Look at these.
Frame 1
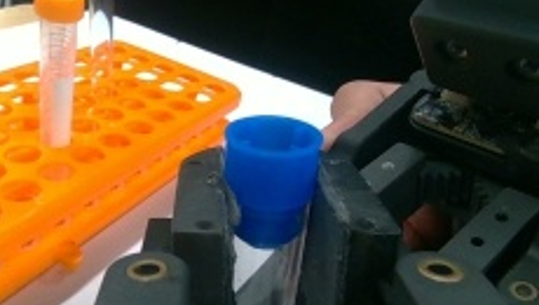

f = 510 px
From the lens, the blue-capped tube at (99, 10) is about 0.302 m away.
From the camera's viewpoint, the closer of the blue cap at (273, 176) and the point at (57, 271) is the blue cap at (273, 176).
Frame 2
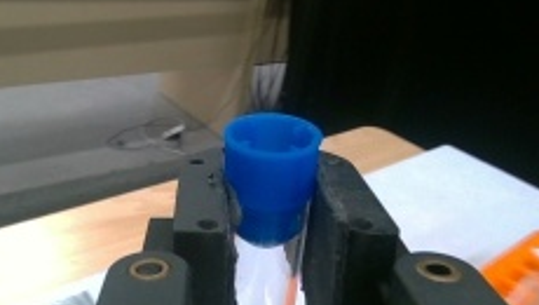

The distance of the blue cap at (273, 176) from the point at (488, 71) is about 1.258 m.
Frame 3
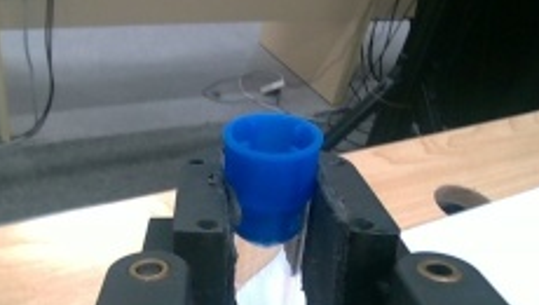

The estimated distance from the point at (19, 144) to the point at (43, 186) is 0.213 m.
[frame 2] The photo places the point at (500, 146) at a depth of 1.235 m.
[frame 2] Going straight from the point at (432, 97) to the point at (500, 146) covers 0.208 m.
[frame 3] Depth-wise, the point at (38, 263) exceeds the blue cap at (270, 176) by 0.171 m.
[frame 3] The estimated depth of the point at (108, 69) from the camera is 1.904 m.
